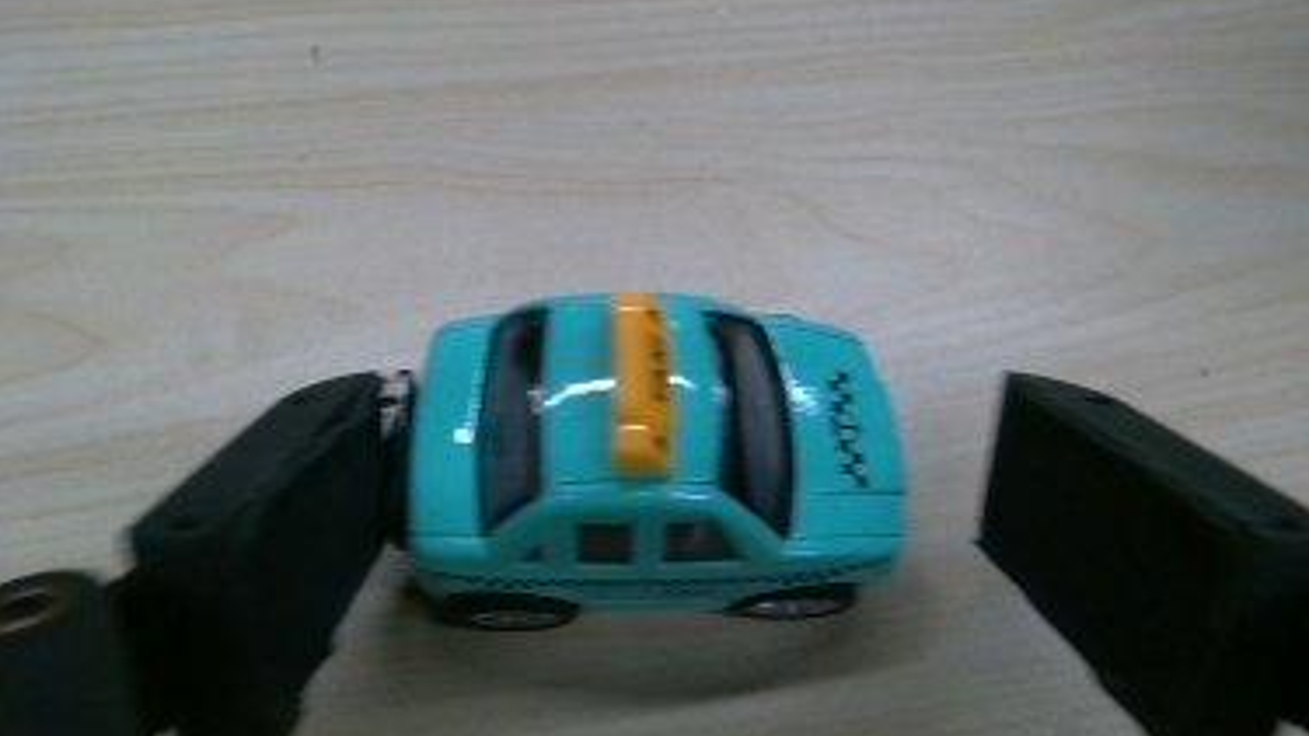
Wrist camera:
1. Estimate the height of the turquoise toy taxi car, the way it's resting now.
31mm
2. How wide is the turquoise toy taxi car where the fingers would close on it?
38mm
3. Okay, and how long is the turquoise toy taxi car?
59mm
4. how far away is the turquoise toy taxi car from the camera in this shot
85mm
